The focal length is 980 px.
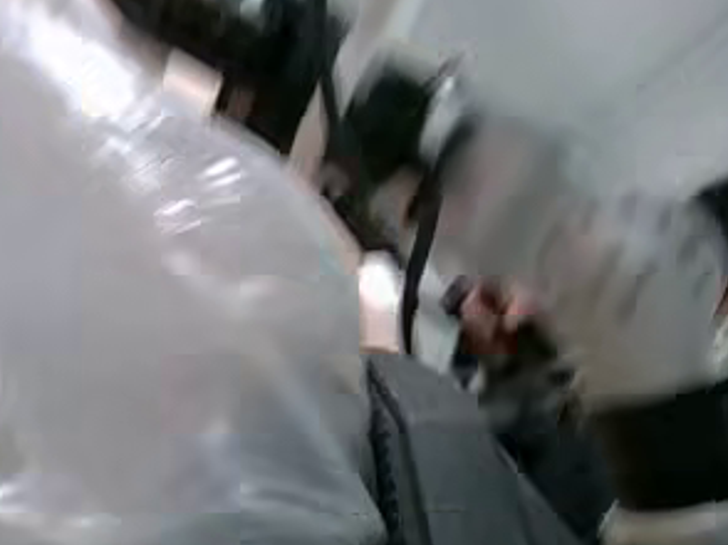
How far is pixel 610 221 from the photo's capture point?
1.100 feet

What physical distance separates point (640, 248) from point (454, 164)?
0.067m

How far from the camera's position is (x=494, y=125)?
1.137 feet

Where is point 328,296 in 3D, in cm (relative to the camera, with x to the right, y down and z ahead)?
(-0.3, 0.2, 8.5)

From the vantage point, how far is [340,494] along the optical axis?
0.071 meters

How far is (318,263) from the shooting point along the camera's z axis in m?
0.088

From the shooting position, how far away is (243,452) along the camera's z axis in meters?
0.072

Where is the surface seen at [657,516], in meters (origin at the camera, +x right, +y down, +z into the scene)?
(0.097, 0.082, 0.335)

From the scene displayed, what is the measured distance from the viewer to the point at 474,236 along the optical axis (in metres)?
0.347

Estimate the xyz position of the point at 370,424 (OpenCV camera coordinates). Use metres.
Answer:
(0.000, 0.012, 0.077)

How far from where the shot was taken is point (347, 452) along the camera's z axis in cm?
7.4

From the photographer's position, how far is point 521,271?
0.346m

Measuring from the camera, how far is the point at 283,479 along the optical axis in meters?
0.071

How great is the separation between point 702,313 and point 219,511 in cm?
29.0
